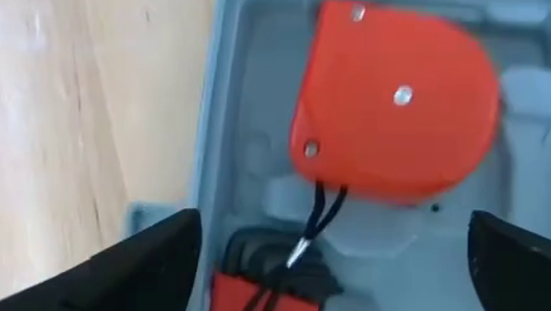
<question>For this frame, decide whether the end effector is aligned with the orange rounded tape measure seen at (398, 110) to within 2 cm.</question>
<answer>No.</answer>
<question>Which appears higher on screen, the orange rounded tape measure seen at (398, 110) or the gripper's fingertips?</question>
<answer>The orange rounded tape measure seen at (398, 110).</answer>
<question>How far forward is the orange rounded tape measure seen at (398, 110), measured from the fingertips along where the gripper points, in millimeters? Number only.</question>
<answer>13</answer>
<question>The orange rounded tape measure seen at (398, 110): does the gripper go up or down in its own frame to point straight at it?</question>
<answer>up</answer>
